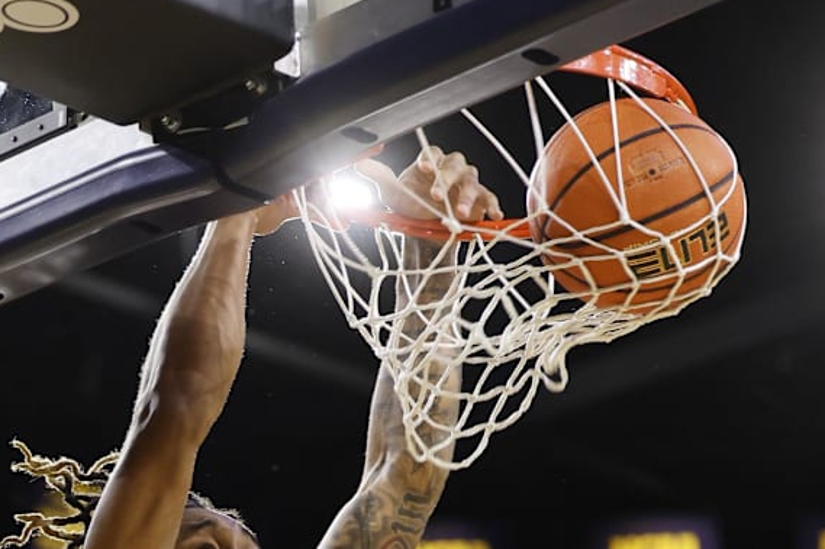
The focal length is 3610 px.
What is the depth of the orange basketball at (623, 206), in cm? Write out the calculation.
Endpoints: (526, 206), (747, 206)
Actual span: about 20.9 cm
Span in the image = 747 - 526 = 221 px
Distance = focal length * actual span / span in the image = 3610 * 20.9 / 221 = 341.4 cm
